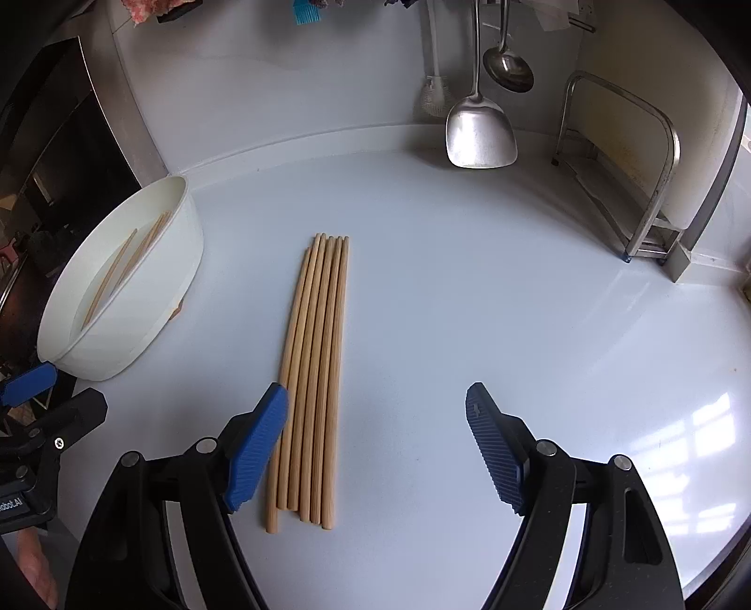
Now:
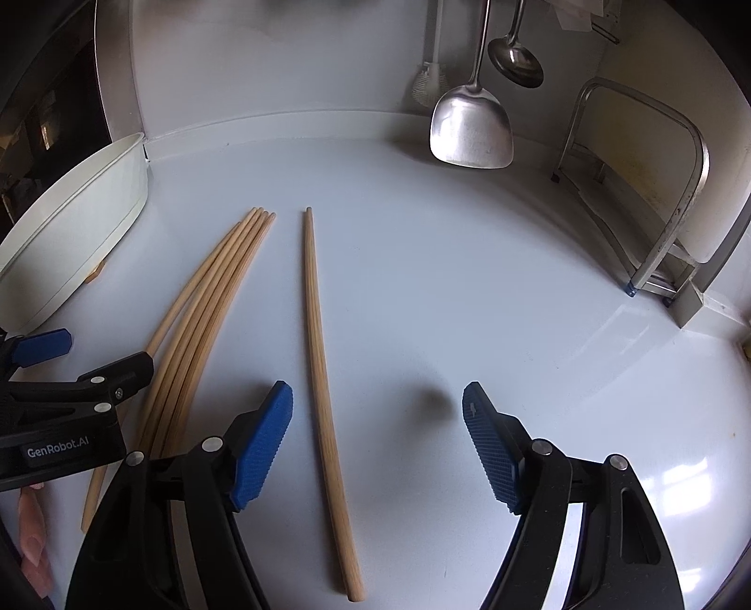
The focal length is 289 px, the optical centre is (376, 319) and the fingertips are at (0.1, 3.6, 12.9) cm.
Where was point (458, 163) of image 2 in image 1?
[471, 167]
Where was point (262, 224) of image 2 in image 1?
[332, 249]
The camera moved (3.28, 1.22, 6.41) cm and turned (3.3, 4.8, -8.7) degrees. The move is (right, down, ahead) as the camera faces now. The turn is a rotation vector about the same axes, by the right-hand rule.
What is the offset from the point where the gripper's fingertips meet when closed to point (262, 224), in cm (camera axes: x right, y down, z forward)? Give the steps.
Same point in image 1: (332, 249)
Lens distortion: too large to triangulate
Estimated depth: about 19.7 cm
Right of the camera: about -8.6 cm
Down from the camera: about -7.1 cm
Offset = (right, down, depth) - fingertips = (-8.6, -7.1, 19.7) - (0.1, 3.6, 12.9) = (-8.7, -10.7, 6.8) cm
If I closed now, would that point be between the fingertips? no
